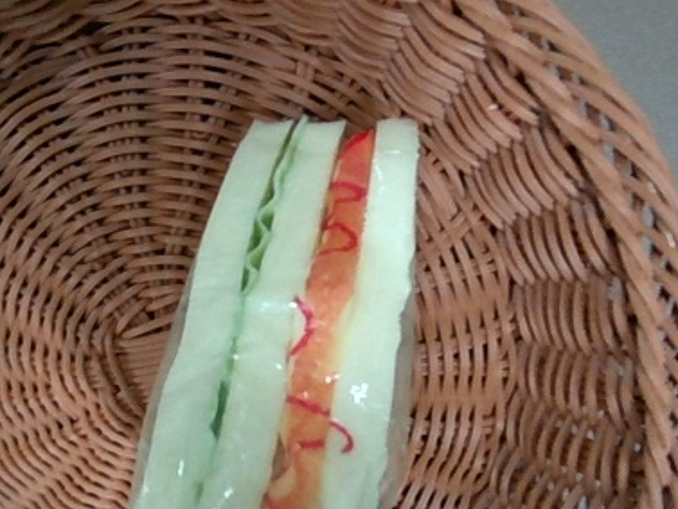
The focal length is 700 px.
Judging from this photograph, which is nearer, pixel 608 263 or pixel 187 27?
pixel 608 263

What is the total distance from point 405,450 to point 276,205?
9.9 centimetres

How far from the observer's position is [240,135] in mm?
209

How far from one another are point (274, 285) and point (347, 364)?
0.02m

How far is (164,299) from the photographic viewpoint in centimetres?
21.9

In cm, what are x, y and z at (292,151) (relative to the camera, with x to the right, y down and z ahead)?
(-1.2, -2.6, 18.0)

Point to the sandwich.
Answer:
[279, 425]

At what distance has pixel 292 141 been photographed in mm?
184

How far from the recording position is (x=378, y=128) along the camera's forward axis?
188 millimetres

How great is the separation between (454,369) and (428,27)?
0.10 m

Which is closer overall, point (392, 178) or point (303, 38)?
point (392, 178)

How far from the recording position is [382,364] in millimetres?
146

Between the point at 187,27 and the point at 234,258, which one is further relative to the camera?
the point at 187,27

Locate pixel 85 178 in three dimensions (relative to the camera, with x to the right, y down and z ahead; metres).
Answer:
(-0.081, -0.024, 0.217)

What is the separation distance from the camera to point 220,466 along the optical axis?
13.4cm

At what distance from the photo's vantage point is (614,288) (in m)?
0.18

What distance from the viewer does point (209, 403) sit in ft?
0.46

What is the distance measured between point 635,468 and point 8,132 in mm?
205
